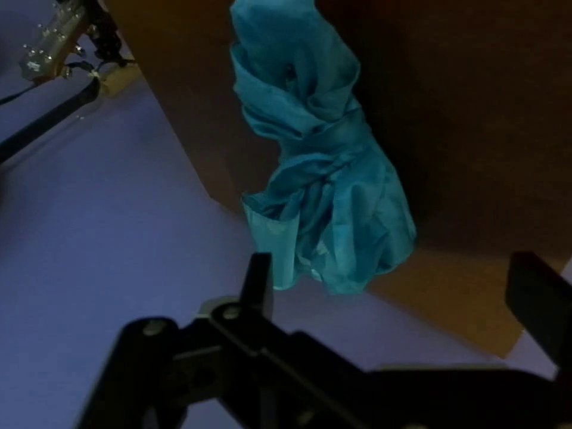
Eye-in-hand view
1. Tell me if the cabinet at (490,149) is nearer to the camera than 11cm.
no
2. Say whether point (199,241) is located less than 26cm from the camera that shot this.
no
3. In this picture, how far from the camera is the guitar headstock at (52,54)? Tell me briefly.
Close to 64.9cm.
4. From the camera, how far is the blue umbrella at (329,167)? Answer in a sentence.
Its depth is about 23.1cm.
